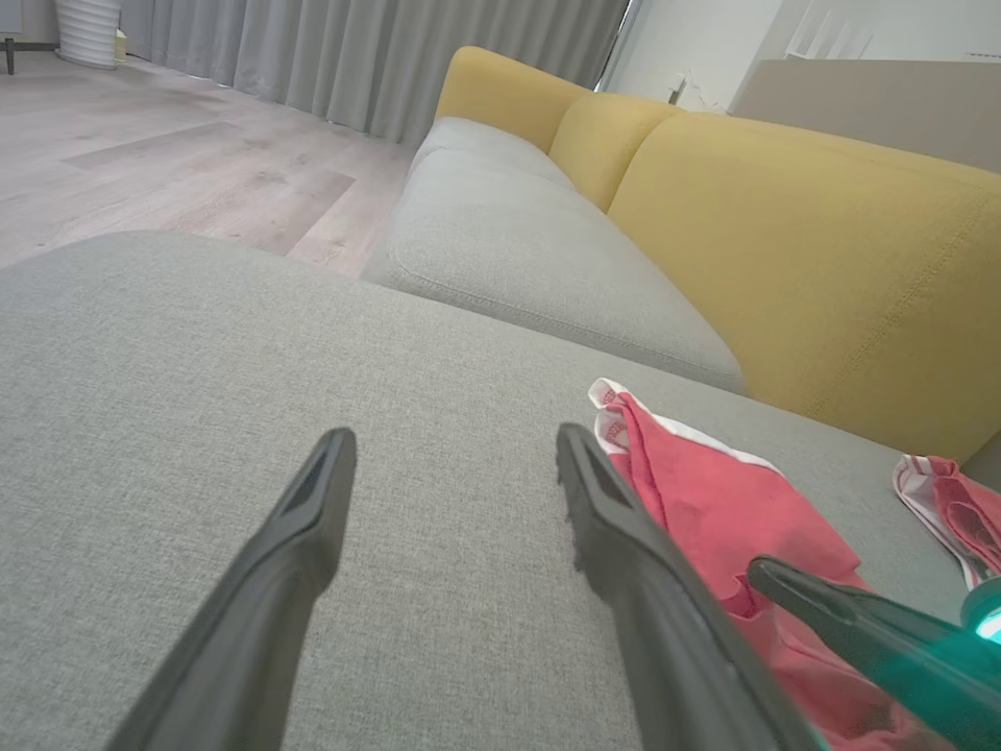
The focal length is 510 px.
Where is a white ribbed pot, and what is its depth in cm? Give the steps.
Pixel: (83, 48)
Endpoints: (59, 34), (115, 34)
Span in the image = 115 - 59 = 56 px
True span ~ 27.4 cm
Depth = focal length * true span / span in the image = 510 * 27.4 / 56 = 249.5 cm
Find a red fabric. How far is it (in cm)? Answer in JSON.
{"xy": [728, 507], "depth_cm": 22.7}
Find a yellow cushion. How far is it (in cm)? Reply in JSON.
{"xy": [895, 280], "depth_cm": 60.0}
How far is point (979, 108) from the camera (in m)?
0.83
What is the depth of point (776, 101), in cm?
143.6
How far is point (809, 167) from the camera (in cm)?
79.7
